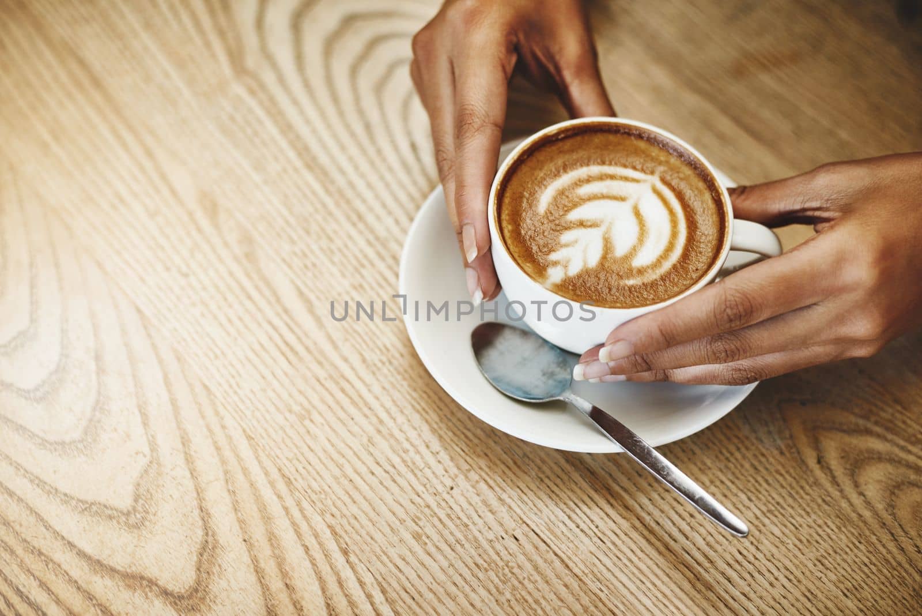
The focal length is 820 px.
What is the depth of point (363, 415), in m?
0.344
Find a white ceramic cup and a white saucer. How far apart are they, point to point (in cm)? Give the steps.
White ceramic cup: at (585, 316), depth ≈ 30.6 cm
White saucer: at (520, 417), depth ≈ 31.9 cm
Difference across the image ≈ 4.5 cm
Depth difference = 31.9 - 30.6 = 1.3 cm
Straight-line distance = sqrt(difference across the image^2 + depth difference^2) = sqrt(4.5^2 + 1.3^2) = 4.7 cm
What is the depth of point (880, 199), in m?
0.318
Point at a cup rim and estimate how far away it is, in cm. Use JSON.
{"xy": [611, 121], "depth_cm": 34.4}
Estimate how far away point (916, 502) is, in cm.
32.6
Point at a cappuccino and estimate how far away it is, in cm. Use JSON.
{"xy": [611, 214], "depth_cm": 33.4}
